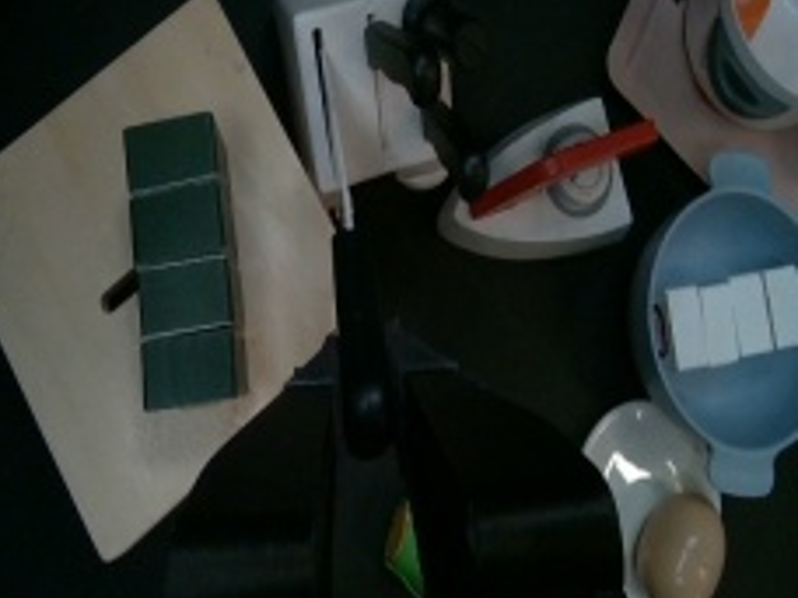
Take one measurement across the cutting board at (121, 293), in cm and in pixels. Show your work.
Real span ~ 14.7 cm
Opposite edges: (6, 351), (316, 196)
Span in pixels = sqrt((316 - 6)**2 + (351 - 196)**2) = 347 px
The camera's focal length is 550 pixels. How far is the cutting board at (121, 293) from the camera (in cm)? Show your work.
Distance = focal length * real span / span in pixels = 550 * 14.7 / 347 = 23.3 cm
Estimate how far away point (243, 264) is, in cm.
25.0
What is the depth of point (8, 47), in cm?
36.2
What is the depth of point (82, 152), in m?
0.25
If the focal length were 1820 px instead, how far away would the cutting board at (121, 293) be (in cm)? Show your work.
Distance = focal length * real span / span in pixels = 1820 * 14.7 / 347 = 77.1 cm
